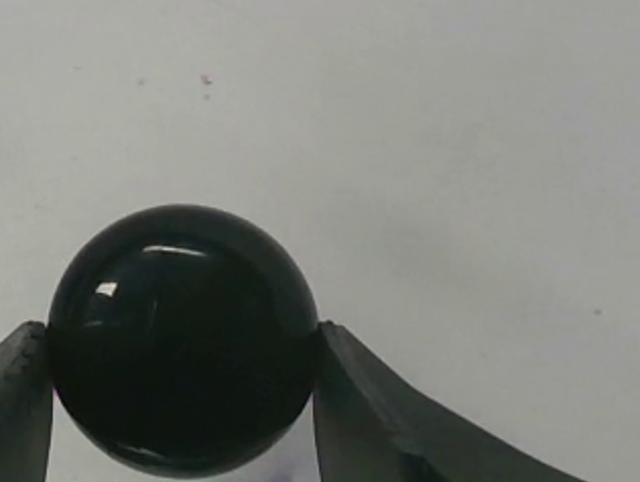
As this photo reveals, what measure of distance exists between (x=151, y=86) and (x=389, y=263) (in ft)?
0.40

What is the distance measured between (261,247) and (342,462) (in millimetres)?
38

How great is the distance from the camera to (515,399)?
0.912 feet

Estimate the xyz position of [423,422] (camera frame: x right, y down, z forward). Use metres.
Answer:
(0.013, 0.023, 0.102)

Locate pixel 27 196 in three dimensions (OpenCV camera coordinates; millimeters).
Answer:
(-118, -18, 307)

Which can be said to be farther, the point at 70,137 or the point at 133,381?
the point at 70,137

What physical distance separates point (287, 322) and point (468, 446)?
0.05 m

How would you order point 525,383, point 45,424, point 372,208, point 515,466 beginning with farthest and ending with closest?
point 372,208, point 525,383, point 45,424, point 515,466

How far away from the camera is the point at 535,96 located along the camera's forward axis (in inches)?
12.55

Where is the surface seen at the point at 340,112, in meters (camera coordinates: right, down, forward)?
(0.007, -0.050, 0.318)

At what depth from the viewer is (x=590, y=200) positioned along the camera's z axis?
0.995 feet

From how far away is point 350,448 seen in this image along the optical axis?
0.387ft

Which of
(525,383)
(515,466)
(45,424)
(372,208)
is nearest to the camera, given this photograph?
(515,466)

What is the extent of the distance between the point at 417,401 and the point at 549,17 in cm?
25.9

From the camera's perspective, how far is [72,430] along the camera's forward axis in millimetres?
273

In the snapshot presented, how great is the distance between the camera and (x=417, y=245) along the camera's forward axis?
0.30 m

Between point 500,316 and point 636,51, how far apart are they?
0.12 m

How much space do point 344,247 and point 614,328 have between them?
0.313 ft

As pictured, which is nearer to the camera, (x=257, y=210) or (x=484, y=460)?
(x=484, y=460)

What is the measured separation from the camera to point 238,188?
307mm

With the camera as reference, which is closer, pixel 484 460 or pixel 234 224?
pixel 484 460

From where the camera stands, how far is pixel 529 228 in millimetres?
300

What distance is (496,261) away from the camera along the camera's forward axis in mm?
295
